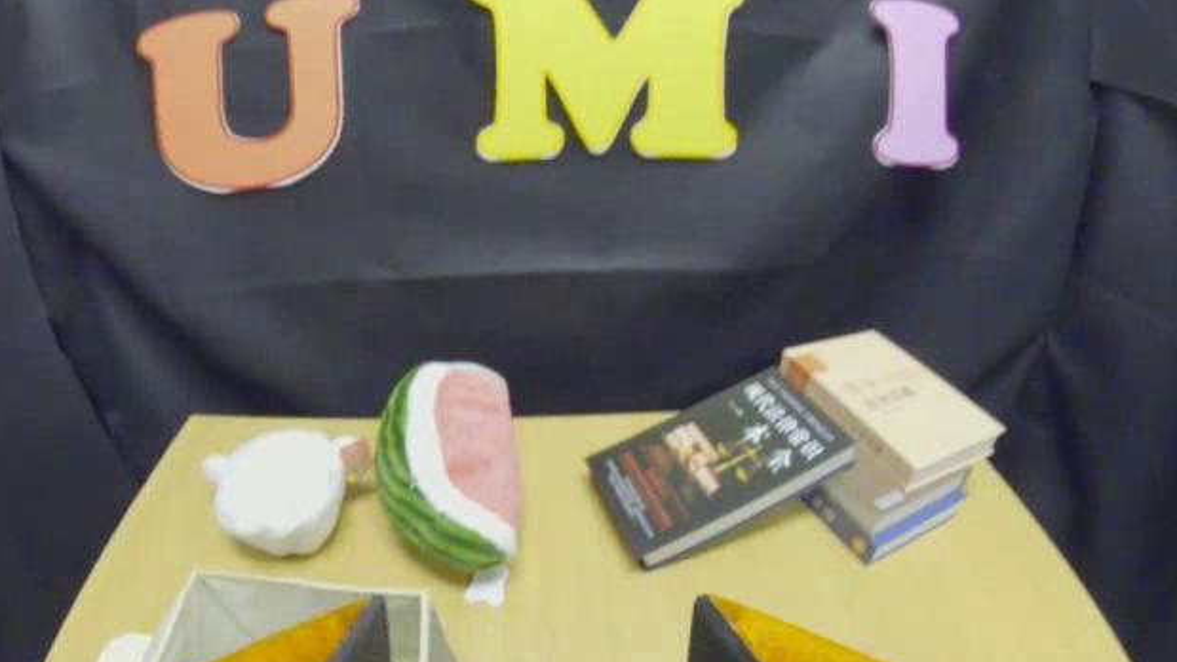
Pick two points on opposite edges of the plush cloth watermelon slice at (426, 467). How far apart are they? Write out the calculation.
Actual size ≈ 14.3 cm
Opposite edges: (375, 467), (518, 467)
Size in pixels = 518 − 375 = 143 px
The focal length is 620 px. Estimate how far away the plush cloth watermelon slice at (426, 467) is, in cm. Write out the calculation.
Distance from the camera = focal length × actual size / size in pixels = 620 × 14.3 / 143 = 62.0 cm
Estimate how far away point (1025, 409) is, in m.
0.959
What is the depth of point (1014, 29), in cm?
66.7
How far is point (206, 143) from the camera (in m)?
0.729
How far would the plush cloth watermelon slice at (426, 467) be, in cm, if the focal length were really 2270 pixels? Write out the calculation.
Distance from the camera = focal length × actual size / size in pixels = 2270 × 14.3 / 143 = 227.0 cm
